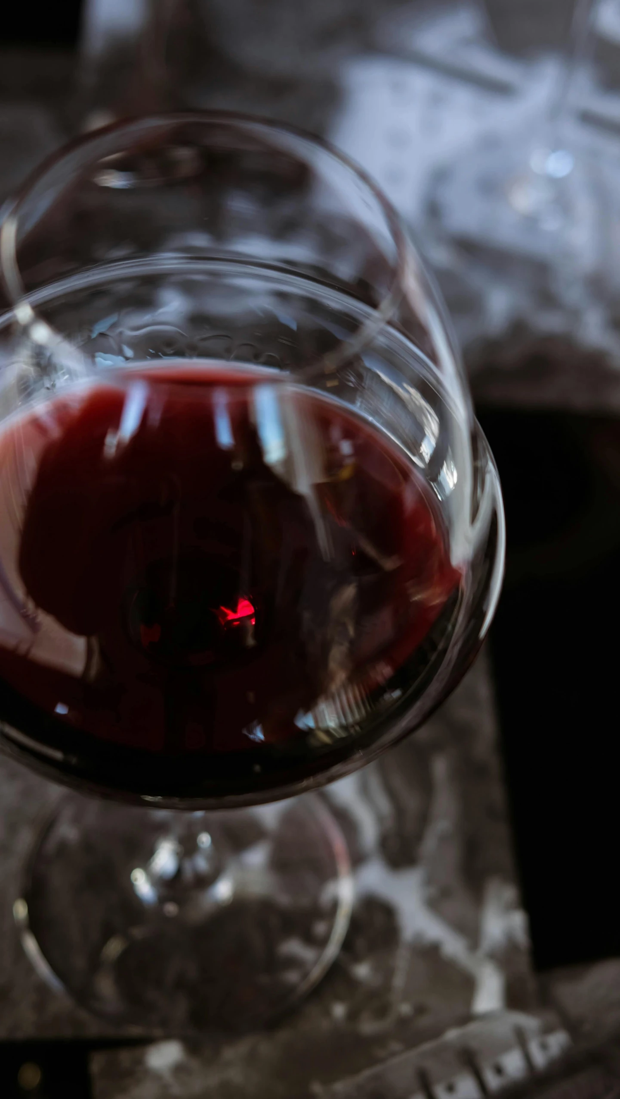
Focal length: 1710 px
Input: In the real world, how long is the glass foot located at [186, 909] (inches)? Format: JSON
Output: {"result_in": 3}
